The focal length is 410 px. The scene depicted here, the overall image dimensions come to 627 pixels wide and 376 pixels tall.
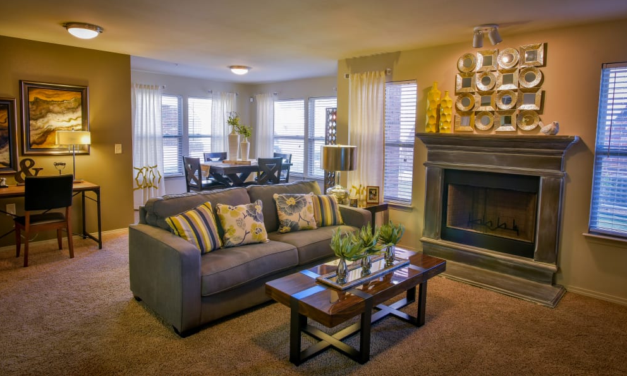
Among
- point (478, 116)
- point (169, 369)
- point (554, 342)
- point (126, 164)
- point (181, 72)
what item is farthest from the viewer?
point (181, 72)

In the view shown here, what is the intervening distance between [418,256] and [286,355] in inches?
53.6

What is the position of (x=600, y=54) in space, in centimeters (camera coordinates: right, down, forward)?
(249, -116, 357)

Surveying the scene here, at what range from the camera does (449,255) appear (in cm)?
455

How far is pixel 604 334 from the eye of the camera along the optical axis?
3023 mm

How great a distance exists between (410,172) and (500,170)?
3.85 ft

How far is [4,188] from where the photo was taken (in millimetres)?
4423

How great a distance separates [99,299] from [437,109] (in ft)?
12.4

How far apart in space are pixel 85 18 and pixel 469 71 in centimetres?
374

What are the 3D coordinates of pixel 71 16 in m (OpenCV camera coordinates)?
(-2.16, -1.54, 3.67)

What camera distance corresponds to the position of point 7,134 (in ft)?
15.3

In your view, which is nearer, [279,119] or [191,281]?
[191,281]

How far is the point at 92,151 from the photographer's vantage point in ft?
17.4

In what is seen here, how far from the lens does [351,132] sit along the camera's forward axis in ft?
17.9

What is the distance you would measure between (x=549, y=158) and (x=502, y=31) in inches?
50.2

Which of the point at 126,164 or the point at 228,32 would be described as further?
the point at 126,164

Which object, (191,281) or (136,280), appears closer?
(191,281)

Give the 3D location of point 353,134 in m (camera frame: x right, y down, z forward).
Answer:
(0.52, -0.71, 5.45)

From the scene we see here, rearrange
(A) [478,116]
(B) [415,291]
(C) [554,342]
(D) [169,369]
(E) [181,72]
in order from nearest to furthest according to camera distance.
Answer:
(D) [169,369]
(C) [554,342]
(B) [415,291]
(A) [478,116]
(E) [181,72]

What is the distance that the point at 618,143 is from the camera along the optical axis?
355 centimetres

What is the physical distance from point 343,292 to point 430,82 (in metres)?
3.01

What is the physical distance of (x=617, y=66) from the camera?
11.5 ft

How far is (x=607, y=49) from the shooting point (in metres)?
3.54
